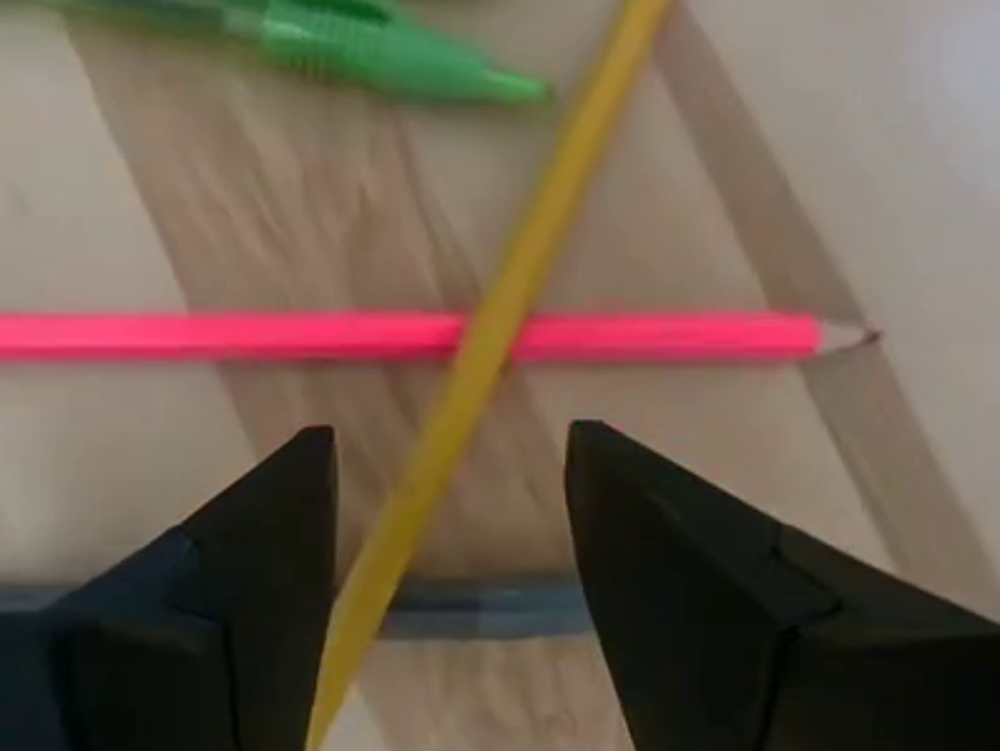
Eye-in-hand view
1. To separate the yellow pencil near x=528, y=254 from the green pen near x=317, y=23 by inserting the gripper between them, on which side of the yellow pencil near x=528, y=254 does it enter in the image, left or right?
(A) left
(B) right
A
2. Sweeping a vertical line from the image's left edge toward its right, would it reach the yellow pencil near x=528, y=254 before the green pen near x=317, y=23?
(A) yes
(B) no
B
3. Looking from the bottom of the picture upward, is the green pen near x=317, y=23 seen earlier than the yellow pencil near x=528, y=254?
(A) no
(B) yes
A
